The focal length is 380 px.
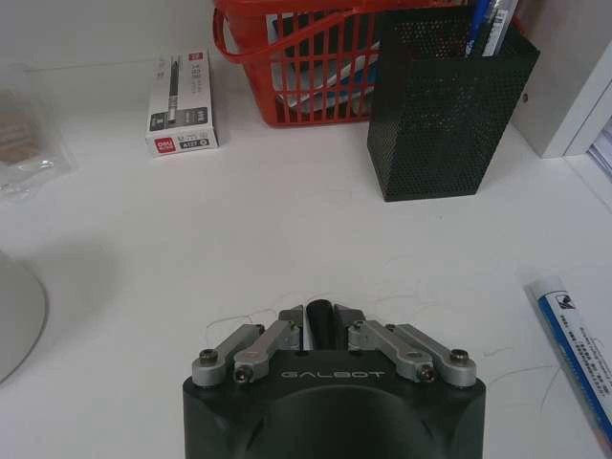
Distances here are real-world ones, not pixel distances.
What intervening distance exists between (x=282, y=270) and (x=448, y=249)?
113 millimetres

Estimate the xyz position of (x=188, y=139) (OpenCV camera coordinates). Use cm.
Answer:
(-9.6, -8.0, 31.8)

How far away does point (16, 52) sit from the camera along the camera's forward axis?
41.8cm

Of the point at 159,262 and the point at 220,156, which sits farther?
the point at 220,156

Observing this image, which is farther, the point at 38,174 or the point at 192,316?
the point at 38,174

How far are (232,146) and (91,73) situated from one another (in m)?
0.225

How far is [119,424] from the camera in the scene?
192 mm

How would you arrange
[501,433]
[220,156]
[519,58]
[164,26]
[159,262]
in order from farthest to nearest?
[164,26], [220,156], [159,262], [519,58], [501,433]

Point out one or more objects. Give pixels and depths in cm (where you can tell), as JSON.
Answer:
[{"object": "tube", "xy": [574, 335], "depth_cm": 20.3}, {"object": "table", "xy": [240, 240], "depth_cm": 26.4}, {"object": "pen box", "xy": [183, 104], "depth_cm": 33.2}, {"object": "red basket", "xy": [297, 67], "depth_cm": 29.1}, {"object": "black mesh pen cup", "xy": [449, 106]}]

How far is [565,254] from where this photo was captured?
0.817ft

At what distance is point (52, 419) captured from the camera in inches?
7.68

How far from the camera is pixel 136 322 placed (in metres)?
0.227

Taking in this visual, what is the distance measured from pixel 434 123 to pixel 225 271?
164 mm

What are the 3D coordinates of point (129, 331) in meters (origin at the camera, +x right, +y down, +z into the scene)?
(-0.103, 0.059, 0.223)

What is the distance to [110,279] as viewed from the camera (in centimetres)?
24.6

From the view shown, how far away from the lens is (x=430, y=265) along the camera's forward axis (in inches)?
9.70

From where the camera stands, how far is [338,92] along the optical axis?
0.313 meters

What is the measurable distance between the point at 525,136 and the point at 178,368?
12.96 inches
